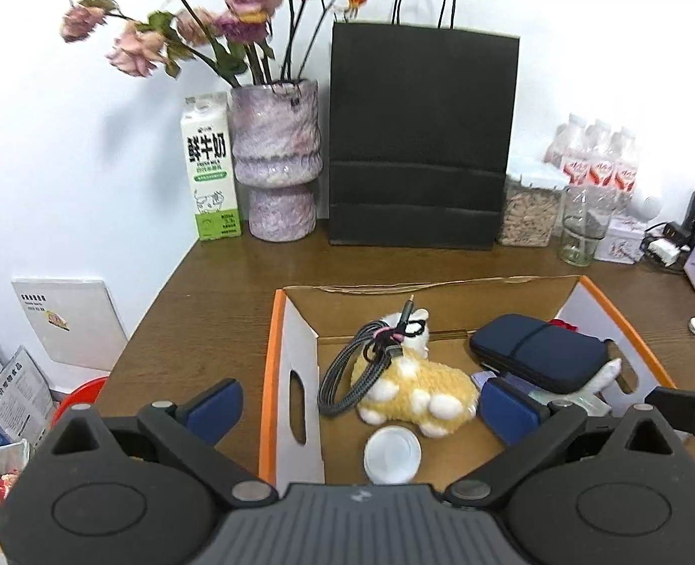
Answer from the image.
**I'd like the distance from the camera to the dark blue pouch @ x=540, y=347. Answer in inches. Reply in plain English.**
The depth is 11.5 inches.

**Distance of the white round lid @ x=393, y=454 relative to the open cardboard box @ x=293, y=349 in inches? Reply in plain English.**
Close to 4.8 inches.

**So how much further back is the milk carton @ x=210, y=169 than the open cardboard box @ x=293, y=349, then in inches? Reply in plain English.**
The milk carton @ x=210, y=169 is farther by 8.5 inches.

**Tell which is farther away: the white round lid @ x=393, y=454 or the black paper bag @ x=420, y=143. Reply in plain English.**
That would be the black paper bag.

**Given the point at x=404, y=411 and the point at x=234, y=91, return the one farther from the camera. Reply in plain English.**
Farther: the point at x=234, y=91

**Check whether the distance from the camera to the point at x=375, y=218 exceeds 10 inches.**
Yes.

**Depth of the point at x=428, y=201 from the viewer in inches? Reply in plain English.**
That's 20.7 inches.

